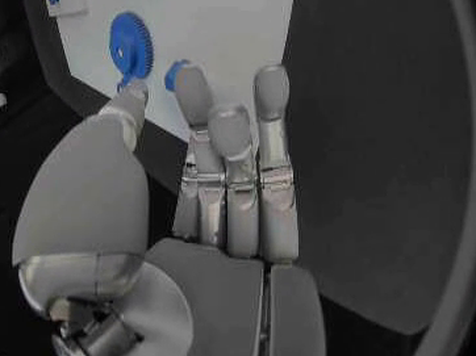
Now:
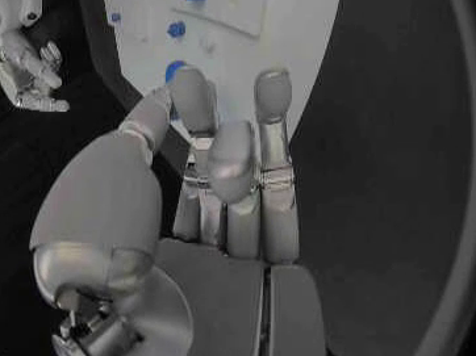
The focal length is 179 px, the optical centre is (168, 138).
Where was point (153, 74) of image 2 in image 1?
[98, 50]
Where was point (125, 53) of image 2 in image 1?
[70, 42]
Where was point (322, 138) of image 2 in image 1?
[322, 27]
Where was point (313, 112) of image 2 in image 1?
out of view
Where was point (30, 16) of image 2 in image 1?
out of view
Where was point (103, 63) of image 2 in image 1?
[53, 72]
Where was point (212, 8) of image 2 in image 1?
out of view
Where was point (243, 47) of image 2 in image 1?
out of view
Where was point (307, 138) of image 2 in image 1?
[301, 36]
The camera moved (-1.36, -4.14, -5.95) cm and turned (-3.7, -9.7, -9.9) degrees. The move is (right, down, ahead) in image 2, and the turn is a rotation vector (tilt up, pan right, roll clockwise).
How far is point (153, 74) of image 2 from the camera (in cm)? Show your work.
Same point in image 1: (98, 50)
Lens distortion: too large to triangulate
Depth by eye ≈ 30.1 cm
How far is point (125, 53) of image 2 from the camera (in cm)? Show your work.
Same point in image 1: (70, 42)
Lens distortion: too large to triangulate
Depth by eye ≈ 36.1 cm
